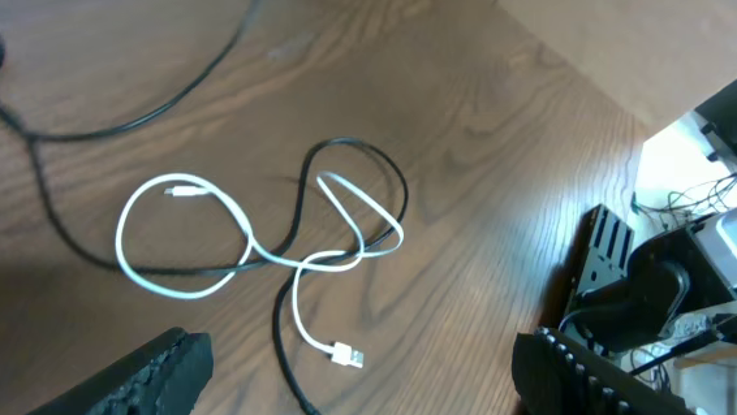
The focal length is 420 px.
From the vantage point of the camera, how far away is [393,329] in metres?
0.370

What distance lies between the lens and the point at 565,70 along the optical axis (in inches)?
32.27

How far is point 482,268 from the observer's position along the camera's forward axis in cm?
45.3

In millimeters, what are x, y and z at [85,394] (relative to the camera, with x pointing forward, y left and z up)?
(64, 43, -29)

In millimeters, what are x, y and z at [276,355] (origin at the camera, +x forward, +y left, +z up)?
(318, 69, -111)

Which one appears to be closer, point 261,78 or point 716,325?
point 716,325

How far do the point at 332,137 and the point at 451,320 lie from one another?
22.6 cm

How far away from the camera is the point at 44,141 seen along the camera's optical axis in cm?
32.6

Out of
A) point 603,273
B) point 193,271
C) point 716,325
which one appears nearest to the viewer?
point 193,271

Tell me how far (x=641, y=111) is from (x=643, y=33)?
0.153m

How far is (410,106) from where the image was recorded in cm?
55.1

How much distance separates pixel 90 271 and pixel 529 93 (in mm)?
664

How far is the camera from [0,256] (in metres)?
0.275

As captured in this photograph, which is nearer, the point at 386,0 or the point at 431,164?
the point at 431,164

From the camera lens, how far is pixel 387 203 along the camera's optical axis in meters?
0.444

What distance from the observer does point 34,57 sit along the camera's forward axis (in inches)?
14.16

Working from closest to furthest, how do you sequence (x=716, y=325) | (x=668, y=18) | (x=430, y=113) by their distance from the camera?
(x=716, y=325)
(x=430, y=113)
(x=668, y=18)

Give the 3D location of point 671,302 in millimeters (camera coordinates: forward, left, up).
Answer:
(356, -255, -80)

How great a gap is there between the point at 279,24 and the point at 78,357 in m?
0.422

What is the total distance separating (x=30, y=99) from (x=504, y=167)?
51.3 centimetres

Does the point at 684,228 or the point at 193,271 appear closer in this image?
the point at 193,271

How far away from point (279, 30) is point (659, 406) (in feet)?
1.779

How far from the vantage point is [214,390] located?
28.8cm
